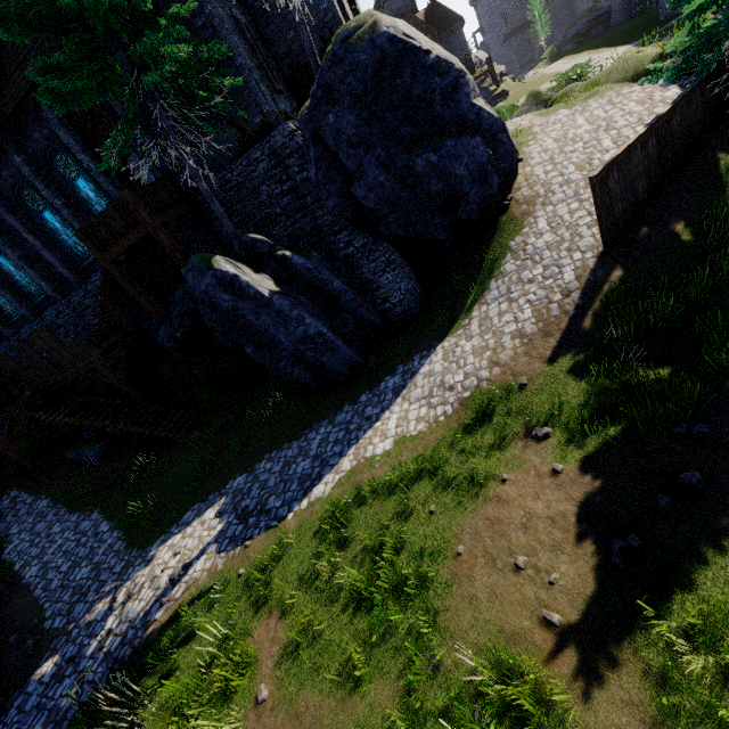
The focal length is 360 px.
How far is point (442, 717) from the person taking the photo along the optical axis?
512cm

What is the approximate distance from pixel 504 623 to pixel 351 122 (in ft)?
40.3

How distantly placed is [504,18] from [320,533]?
90.5m

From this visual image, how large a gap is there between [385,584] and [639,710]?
12.5ft

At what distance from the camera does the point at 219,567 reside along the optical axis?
9.63 meters

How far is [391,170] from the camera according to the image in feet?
37.8

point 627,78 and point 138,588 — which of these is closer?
point 138,588

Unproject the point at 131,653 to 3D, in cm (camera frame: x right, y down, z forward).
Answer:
(-570, 707, 892)

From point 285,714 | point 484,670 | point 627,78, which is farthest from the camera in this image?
point 627,78

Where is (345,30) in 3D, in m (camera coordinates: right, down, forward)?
(-0.50, -8.96, 9.77)

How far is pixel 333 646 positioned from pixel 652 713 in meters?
4.53

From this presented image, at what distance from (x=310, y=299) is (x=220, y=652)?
10536mm

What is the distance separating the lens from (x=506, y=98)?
41656 millimetres

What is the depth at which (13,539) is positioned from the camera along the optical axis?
50.2 ft

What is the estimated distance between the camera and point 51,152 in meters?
15.5

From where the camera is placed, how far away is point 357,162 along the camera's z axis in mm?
11328

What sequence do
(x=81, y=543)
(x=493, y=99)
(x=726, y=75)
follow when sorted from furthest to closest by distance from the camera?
(x=493, y=99)
(x=81, y=543)
(x=726, y=75)

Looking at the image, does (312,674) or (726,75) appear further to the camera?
(726,75)

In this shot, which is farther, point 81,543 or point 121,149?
point 81,543

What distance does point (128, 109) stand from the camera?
1070cm

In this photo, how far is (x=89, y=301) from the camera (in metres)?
19.3

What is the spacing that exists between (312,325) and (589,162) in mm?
10824

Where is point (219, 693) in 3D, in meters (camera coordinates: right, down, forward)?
(-2.68, 6.06, 6.72)
